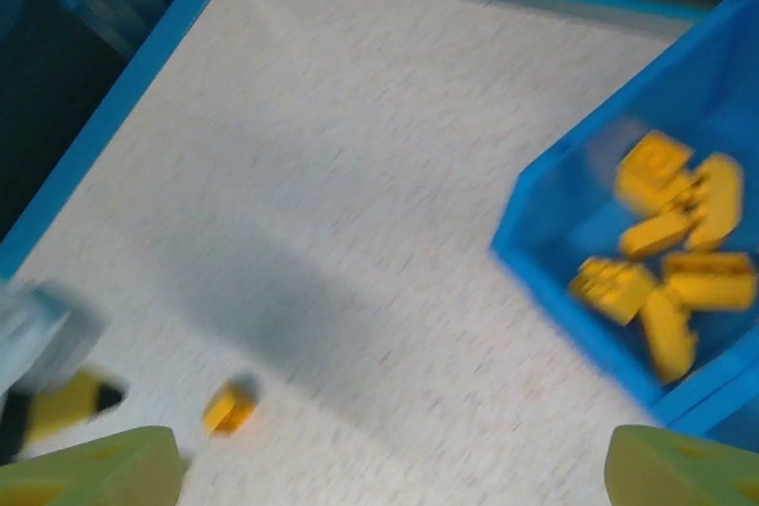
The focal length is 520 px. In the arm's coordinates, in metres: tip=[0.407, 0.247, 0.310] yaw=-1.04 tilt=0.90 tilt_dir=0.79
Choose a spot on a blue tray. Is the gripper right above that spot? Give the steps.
Blue tray: at (722, 90)
Where the gripper would land: (525, 469)
Gap right in the picture: about 0.172 m
Gap up in the picture: about 0.253 m
Picture right, in the arm's axes = (cos(yaw), sin(yaw)) = (cos(-1.04), sin(-1.04)) = (0.506, -0.862)
Picture up, in the arm's axes = (-sin(yaw), cos(yaw)) = (0.862, 0.506)
Move = gap right * picture right + gap up * picture up = 0.172 * (0.506, -0.862) + 0.253 * (0.862, 0.506) = (0.305, -0.020) m
New position = tip + move = (0.407, 0.247) + (0.305, -0.020) = (0.712, 0.227) m
Distance to move = sqrt(0.305^2 + (-0.020)^2) = 0.306 m
Lined up (within 0.02 m)? 0.306 >= 0.02, so no
